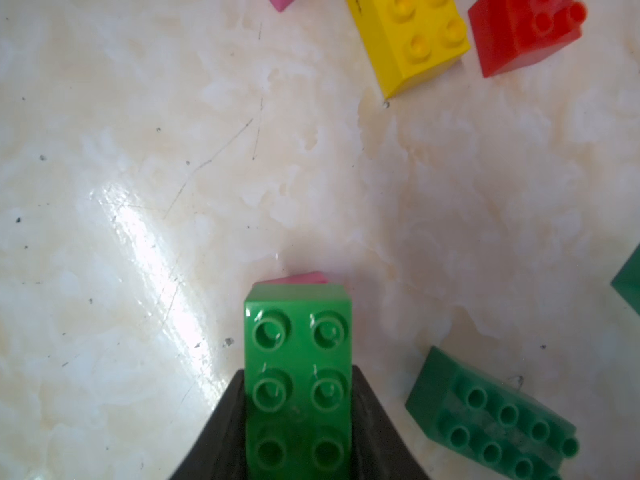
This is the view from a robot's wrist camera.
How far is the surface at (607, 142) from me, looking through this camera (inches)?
The surface at (607, 142) sits about 6.0 inches away.
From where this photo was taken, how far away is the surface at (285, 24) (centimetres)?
The camera is 11.8 centimetres from the surface at (285, 24).
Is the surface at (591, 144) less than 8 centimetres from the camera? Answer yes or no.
no
